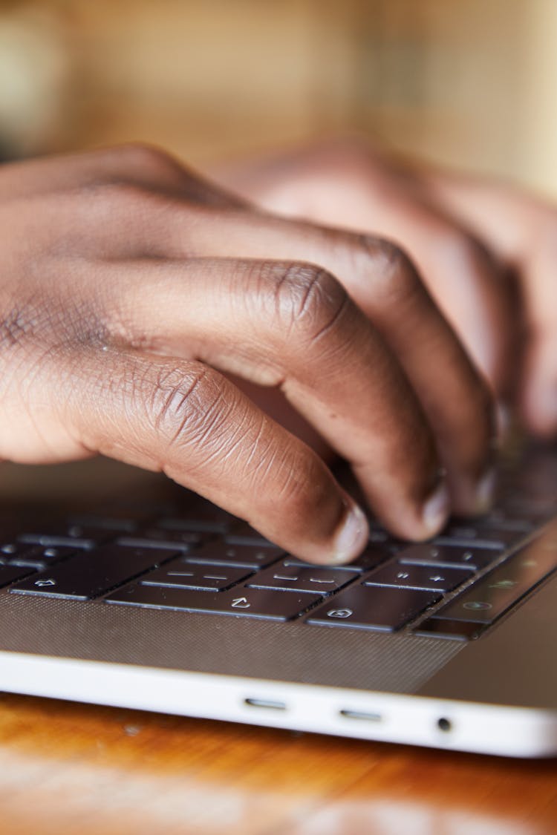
- Looking at this photo, what's the depth of the key with white symbol seen at (217, 600) (cm)? Digits only.
= 26.1
- The key with white symbol seen at (217, 600) and the point at (336, 329): distance (cm)? Digits only.
= 5.6
- Determine the distance from the point at (383, 444) to the point at (428, 450). Use cm. Digits only.
= 1.3
- What's the z-distance of the point at (383, 444) from the camera (cm)? Digits only.
= 29.4
- Could you estimate how far the point at (6, 256) is from the camera (cm)? Digits only.
= 30.3
- Does the point at (336, 329) sit beyond the 50 cm mark from the camera? (yes/no)
= No.
